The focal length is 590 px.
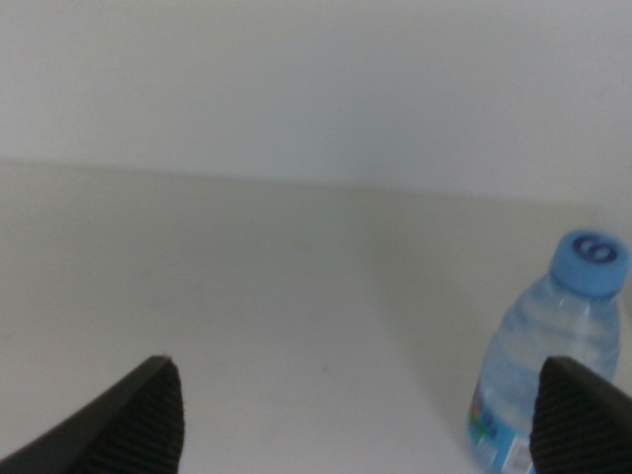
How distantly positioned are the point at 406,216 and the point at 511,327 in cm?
27.4

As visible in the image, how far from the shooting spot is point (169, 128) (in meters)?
0.567

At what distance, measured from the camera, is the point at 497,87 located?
51.6 cm

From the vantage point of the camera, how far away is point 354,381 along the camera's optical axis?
41.5cm

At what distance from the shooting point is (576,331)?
0.918 ft

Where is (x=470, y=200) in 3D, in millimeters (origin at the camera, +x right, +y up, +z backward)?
(155, 36, -594)

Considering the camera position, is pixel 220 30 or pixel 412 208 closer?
pixel 220 30

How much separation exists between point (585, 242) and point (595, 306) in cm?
2.9

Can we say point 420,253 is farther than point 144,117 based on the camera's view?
No

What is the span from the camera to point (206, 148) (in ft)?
1.895

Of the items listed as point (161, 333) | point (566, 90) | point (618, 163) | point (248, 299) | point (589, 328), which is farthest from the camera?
point (618, 163)

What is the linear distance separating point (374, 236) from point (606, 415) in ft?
1.487

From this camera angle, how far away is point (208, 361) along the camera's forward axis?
0.423m

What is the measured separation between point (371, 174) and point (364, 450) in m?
0.289

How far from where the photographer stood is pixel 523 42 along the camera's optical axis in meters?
0.489

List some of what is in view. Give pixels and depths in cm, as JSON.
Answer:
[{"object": "bottle", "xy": [551, 325], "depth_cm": 28.5}]

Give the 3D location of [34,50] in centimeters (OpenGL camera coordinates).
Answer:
(-24.4, 16.2, -52.7)

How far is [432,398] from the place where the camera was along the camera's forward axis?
0.406 meters
